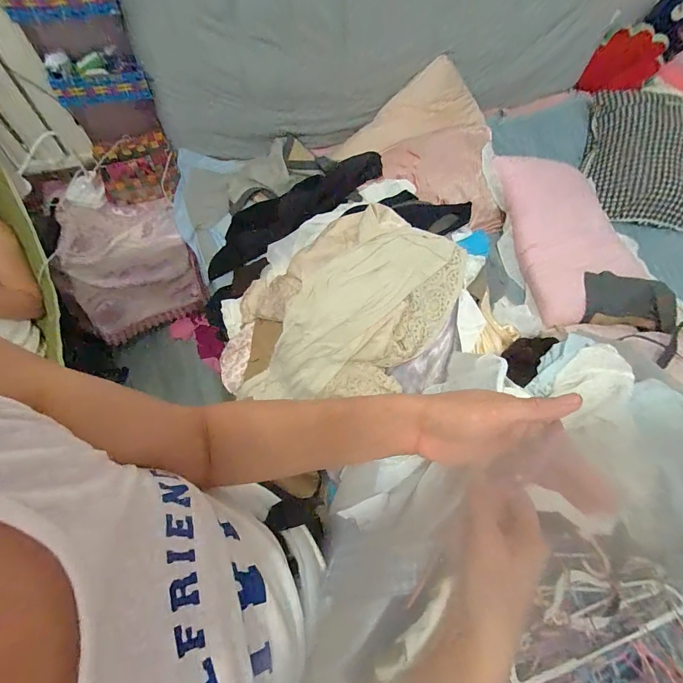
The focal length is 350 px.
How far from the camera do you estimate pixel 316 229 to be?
100.4 cm

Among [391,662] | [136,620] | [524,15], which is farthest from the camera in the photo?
[524,15]

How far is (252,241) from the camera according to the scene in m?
1.15

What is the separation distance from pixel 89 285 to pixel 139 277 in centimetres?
15.7

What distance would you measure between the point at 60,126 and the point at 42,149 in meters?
0.10

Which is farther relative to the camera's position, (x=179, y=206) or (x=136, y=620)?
(x=179, y=206)

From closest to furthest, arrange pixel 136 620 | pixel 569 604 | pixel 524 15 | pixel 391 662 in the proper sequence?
pixel 136 620 < pixel 391 662 < pixel 569 604 < pixel 524 15

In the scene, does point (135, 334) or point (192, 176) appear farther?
point (135, 334)

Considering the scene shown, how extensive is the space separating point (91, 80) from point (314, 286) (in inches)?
36.12

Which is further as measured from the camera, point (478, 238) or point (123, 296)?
point (123, 296)

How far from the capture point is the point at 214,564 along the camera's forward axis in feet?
0.80

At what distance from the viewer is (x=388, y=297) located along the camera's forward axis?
2.540ft

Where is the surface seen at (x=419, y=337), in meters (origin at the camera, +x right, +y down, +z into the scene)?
(0.172, -0.008, 0.770)

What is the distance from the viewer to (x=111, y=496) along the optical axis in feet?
0.64

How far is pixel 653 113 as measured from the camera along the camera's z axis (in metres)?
1.40

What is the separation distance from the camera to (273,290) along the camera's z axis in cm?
92.2

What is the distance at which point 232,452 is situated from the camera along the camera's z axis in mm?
320

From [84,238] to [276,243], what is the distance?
618mm

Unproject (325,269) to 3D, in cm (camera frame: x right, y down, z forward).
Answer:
(-3.8, -17.3, 83.4)

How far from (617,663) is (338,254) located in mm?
986

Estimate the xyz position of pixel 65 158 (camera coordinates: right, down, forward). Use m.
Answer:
(-0.888, -0.589, 1.125)

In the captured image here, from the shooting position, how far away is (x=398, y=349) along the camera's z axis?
30.18 inches

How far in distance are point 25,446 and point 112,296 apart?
1302 millimetres
